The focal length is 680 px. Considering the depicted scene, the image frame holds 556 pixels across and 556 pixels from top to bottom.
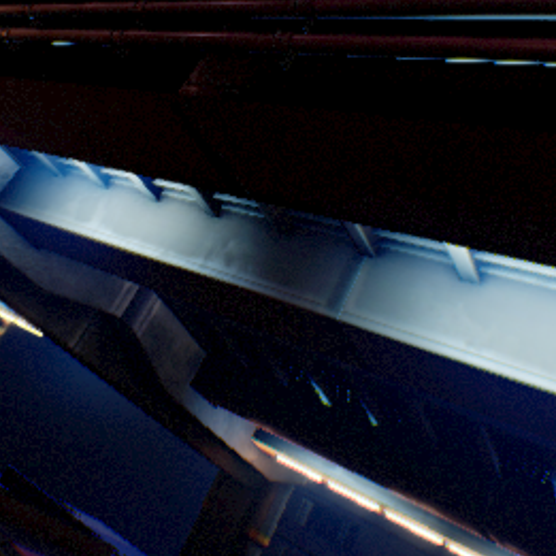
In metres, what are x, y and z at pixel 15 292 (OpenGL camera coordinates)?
(-7.93, -0.33, -20.44)

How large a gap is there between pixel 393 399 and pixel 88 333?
9.97 m

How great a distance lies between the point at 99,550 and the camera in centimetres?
3579

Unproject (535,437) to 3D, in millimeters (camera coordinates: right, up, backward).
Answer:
(5784, -3369, -17410)

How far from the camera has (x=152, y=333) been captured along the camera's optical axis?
23.7 metres

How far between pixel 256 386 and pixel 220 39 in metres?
18.9

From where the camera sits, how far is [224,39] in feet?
22.9

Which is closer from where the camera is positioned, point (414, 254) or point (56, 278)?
point (414, 254)

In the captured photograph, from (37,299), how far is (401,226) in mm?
16088

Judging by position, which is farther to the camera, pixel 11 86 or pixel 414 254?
pixel 414 254

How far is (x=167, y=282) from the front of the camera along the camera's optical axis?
49.8ft

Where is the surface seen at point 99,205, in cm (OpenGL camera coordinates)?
(-420, 175, -1557)

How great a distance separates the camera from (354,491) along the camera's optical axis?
2824cm

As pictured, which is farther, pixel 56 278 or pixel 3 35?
pixel 56 278

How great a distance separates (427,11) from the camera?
19.8ft

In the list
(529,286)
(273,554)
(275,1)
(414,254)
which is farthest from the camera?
(273,554)

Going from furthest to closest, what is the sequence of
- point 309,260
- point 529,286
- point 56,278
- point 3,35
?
1. point 56,278
2. point 309,260
3. point 529,286
4. point 3,35

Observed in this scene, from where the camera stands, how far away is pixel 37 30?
8904mm

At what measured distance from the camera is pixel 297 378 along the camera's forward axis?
950 inches

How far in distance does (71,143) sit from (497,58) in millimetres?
7203

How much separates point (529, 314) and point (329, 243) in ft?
11.5

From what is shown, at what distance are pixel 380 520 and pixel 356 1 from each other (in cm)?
3998

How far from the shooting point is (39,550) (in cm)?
2898
